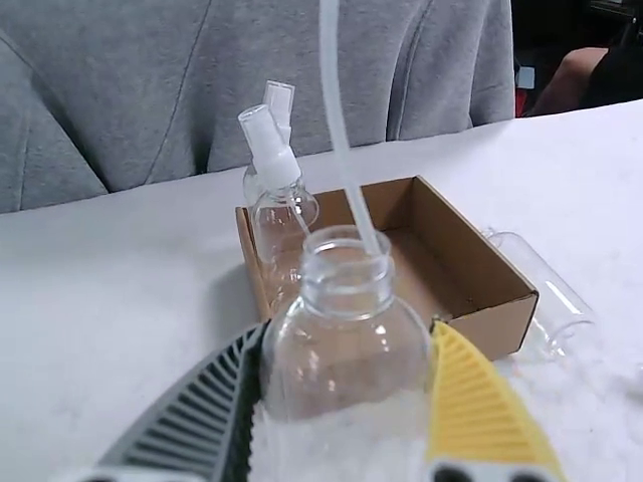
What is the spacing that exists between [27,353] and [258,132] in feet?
0.760

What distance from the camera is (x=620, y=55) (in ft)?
4.307

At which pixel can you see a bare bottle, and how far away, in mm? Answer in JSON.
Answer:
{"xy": [558, 298], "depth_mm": 316}

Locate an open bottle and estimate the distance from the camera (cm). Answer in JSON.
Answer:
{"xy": [342, 342], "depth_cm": 10.4}

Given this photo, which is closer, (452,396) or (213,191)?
(452,396)

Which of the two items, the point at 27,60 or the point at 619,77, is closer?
the point at 27,60

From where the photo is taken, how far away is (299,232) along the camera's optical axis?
284mm

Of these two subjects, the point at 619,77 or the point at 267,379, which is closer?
the point at 267,379

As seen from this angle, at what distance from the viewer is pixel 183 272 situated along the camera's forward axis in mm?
375

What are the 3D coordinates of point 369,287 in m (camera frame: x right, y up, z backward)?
(0.011, -0.010, -0.104)

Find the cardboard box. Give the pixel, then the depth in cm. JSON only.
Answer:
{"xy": [472, 261], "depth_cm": 33.0}

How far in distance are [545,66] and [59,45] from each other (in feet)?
5.658

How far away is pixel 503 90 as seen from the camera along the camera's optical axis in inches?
21.44

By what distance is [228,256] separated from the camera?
1.278ft

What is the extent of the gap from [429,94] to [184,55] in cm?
28.2

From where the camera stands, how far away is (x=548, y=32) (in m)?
1.761

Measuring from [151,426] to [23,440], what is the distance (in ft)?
0.796

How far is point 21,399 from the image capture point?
11.26 inches

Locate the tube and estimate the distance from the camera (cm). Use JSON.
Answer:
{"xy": [342, 151], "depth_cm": 50.9}

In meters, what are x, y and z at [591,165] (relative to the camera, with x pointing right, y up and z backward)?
(0.270, 0.078, -0.459)

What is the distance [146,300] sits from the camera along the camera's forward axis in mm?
351
